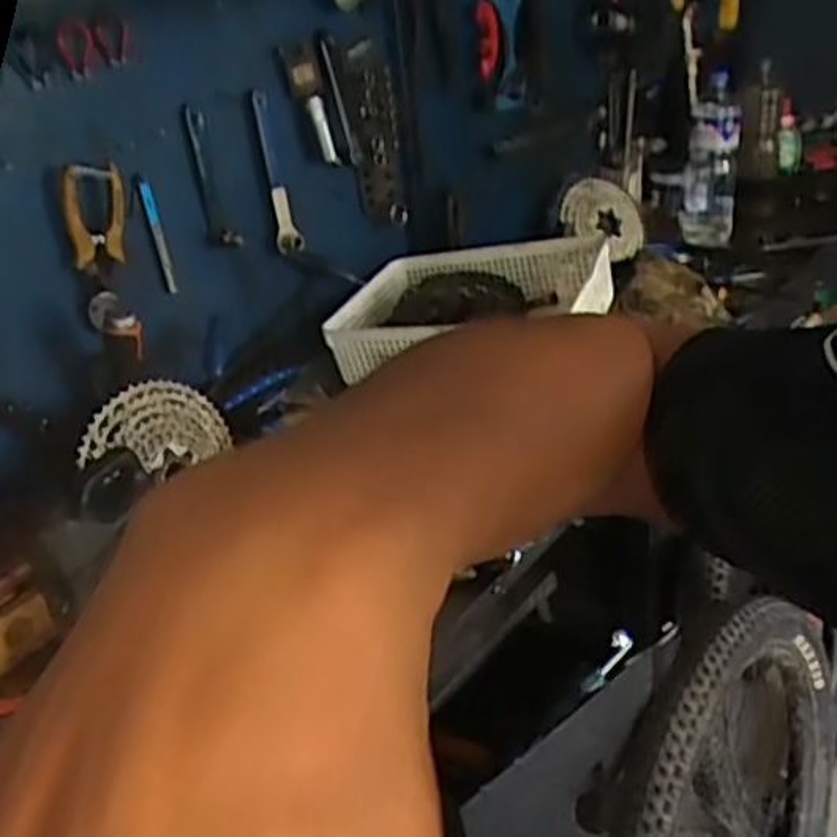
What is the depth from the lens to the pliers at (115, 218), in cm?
89.3
